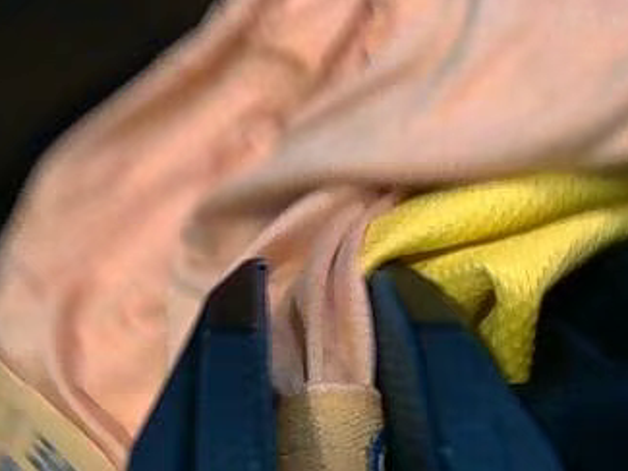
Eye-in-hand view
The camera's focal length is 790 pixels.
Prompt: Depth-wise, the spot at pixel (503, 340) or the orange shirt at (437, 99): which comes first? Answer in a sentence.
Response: Measured from the camera, the closer of the spot at pixel (503, 340) and the orange shirt at (437, 99) is the spot at pixel (503, 340).

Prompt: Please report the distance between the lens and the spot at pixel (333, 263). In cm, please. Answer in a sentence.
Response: From the viewpoint of this photo, the spot at pixel (333, 263) is 11.2 cm away.

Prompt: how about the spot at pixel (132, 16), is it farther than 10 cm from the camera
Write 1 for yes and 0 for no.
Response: 1

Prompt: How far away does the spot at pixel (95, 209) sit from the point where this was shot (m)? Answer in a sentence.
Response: Along the camera's viewing axis, the spot at pixel (95, 209) is 0.252 m out.

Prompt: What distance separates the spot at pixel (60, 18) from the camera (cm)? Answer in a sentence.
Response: In camera coordinates, the spot at pixel (60, 18) has a depth of 24.6 cm.

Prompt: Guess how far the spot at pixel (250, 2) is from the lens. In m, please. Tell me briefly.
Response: The spot at pixel (250, 2) sits 0.268 m from the camera.

